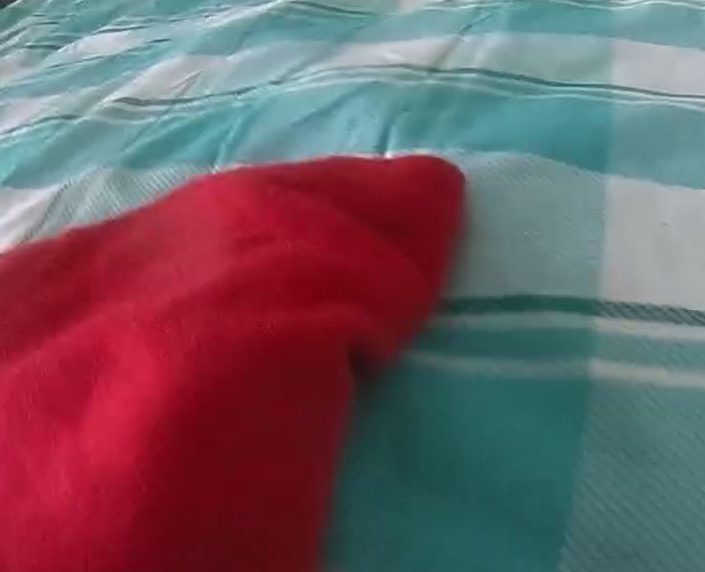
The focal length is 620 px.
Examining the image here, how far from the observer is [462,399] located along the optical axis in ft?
0.555

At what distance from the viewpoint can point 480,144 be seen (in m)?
0.261

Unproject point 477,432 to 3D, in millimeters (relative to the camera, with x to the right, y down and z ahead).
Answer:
(34, 39, 161)

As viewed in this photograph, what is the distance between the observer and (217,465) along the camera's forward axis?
0.438 feet

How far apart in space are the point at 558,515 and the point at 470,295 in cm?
7.9

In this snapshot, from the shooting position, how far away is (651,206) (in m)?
0.215

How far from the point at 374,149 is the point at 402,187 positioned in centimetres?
5.6

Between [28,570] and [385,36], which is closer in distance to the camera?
[28,570]

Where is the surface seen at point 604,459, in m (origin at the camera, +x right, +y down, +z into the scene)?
(0.066, 0.042, 0.147)

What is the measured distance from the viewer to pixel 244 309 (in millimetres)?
162

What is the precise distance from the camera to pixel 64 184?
334mm

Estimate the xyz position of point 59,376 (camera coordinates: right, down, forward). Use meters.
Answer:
(-0.085, 0.023, 0.164)

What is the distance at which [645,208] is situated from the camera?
214mm

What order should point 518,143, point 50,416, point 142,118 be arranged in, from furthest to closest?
point 142,118, point 518,143, point 50,416

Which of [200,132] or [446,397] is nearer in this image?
[446,397]

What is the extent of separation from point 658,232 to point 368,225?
0.103 m

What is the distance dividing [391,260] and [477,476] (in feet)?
0.239

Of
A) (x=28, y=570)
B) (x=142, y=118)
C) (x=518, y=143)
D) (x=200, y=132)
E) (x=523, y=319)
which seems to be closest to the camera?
(x=28, y=570)

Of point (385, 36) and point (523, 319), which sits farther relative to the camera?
point (385, 36)

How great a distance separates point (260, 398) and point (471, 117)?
0.623 feet

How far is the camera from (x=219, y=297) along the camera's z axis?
0.166 meters

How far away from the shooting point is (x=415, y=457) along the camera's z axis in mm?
160
